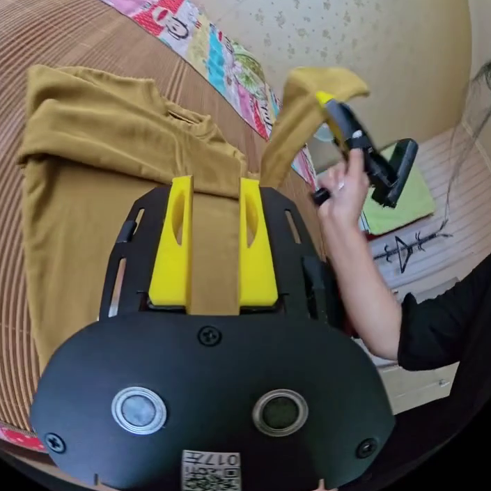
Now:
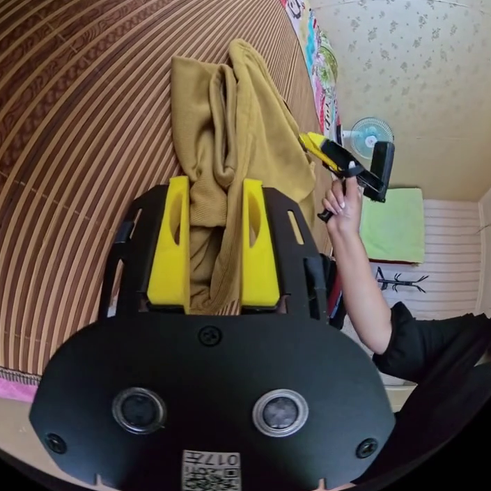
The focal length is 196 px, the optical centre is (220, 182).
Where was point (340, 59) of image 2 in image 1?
[261, 58]
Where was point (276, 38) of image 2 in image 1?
[138, 70]
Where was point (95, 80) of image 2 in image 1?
out of view
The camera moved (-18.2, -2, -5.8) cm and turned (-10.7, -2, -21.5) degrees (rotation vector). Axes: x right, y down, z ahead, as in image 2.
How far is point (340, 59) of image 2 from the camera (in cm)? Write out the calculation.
In image 1: (261, 58)
Lens distortion: too large to triangulate
Depth by eye ≈ 107.7 cm
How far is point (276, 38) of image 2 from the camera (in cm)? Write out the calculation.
In image 1: (138, 70)
Lens distortion: too large to triangulate
Depth by eye ≈ 36.7 cm
